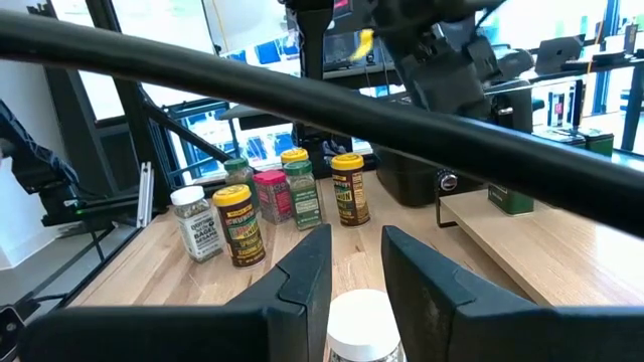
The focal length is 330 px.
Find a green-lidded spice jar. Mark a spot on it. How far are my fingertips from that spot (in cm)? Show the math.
Where the fingertips would meet: at (359, 238), depth ≈ 10.9 cm
Green-lidded spice jar: at (298, 170), depth ≈ 50.4 cm
Forward = object depth − fingertip depth = 50.4 − 10.9 = 39.5 cm
Right of the fingertips ≈ -5.7 cm
Down from the fingertips ≈ -3.8 cm
Straight-line distance = √(forward² + right² + down²) = √(39.5² + (-5.7)² + (-3.8)²) = 40.1 cm
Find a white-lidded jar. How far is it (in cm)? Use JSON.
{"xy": [363, 335], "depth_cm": 17.5}
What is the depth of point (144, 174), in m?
0.708
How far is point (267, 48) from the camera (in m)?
2.616
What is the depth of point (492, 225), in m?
0.369
